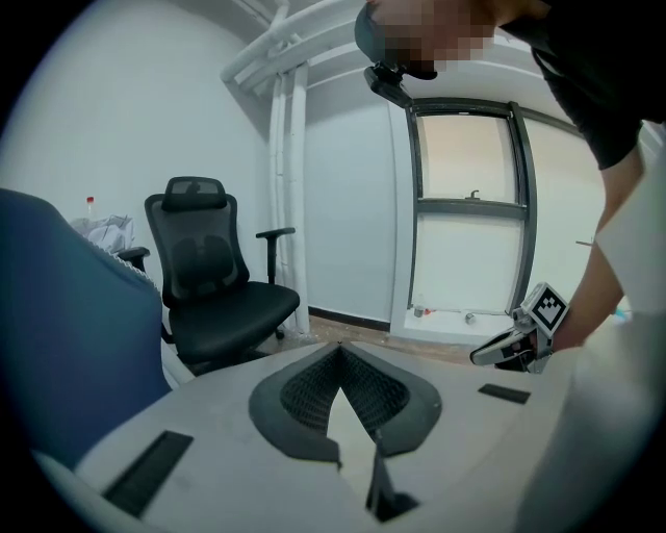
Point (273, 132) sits 32 inches from the camera.
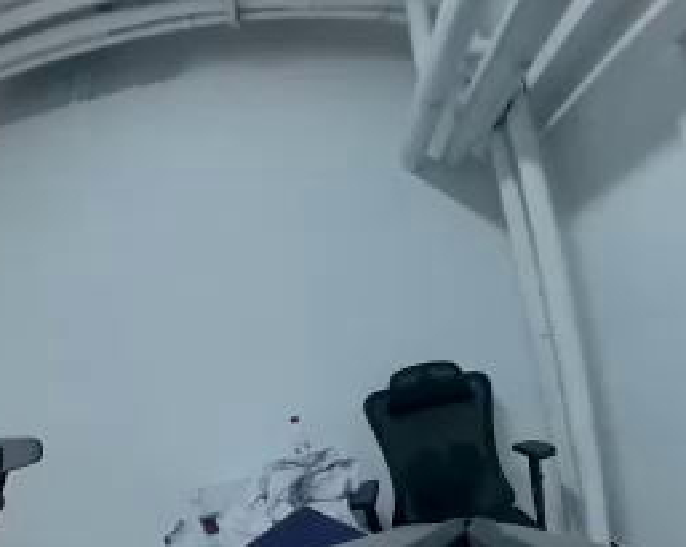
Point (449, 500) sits 52 inches from the camera.
